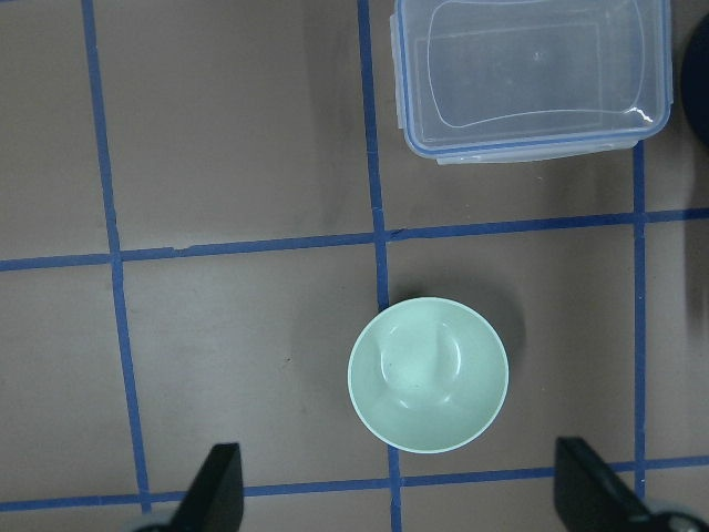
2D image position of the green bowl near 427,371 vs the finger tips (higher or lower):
Higher.
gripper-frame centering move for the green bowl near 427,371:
5.2 cm right; 7.1 cm down.
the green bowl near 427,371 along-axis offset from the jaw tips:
31.5 cm.
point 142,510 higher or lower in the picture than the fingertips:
Lower.
